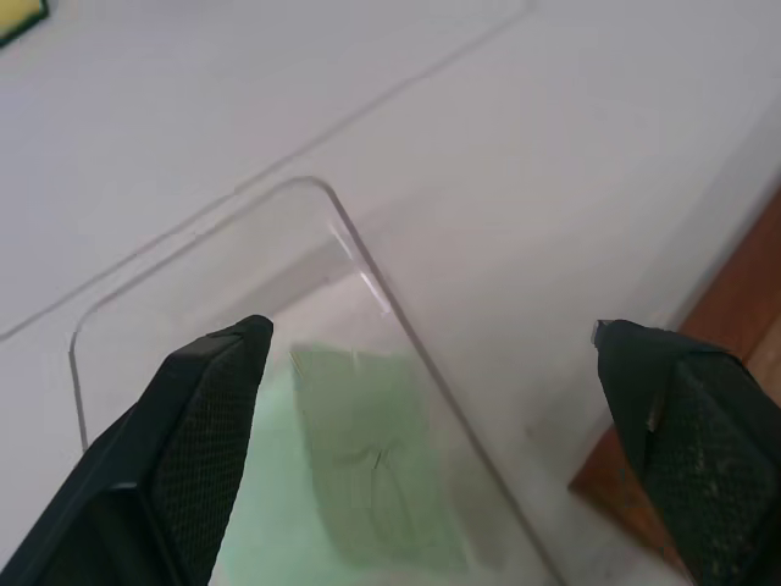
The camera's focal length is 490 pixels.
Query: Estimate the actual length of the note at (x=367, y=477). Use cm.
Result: I'd put the note at (x=367, y=477) at 7.6 centimetres.
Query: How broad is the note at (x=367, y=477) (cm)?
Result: 4.1 centimetres, roughly.
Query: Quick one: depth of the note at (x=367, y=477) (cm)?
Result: 16.3 centimetres or so.
